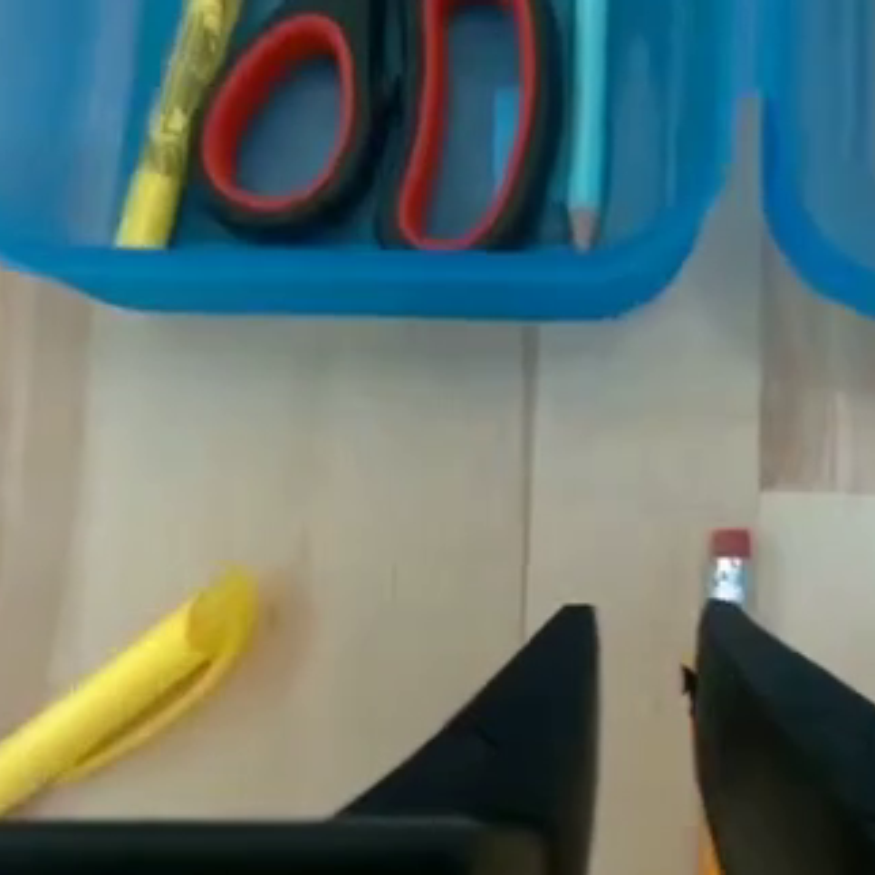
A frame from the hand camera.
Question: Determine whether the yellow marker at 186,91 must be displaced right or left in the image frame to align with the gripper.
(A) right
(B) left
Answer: (A) right

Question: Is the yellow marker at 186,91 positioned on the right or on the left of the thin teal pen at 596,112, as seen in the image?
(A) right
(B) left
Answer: (B) left

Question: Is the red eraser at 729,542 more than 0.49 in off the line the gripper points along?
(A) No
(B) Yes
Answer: (B) Yes

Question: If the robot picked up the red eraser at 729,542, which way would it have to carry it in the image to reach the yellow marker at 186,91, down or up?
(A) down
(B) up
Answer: (B) up

